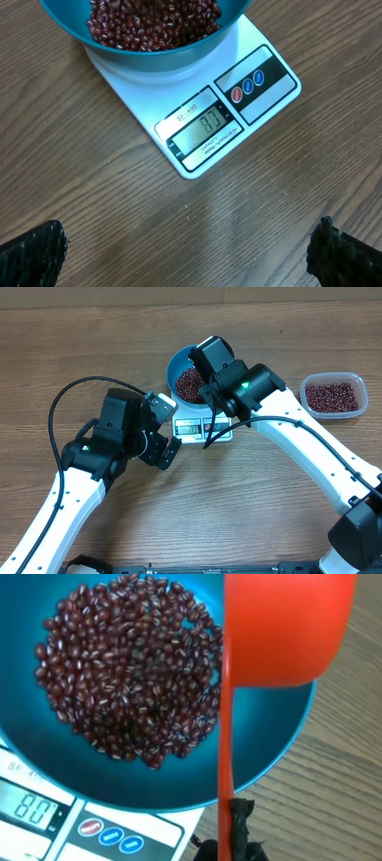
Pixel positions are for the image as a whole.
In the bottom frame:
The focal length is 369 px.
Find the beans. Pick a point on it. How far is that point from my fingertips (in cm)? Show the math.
Where the fingertips would meet: pixel (239, 860), depth ≈ 9.5 cm
Beans: pixel (131, 666), depth ≈ 22.4 cm
Ahead = object depth − fingertip depth = 22.4 − 9.5 = 12.9 cm
Right of the fingertips ≈ -6.6 cm
Down from the fingertips ≈ -7.1 cm
Straight-line distance = √(ahead² + right² + down²) = √(12.9² + (-6.6)² + (-7.1)²) = 16.1 cm
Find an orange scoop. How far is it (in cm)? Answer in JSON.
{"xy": [290, 601], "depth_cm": 9.1}
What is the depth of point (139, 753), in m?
0.224
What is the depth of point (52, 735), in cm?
19.0
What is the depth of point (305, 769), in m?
0.310
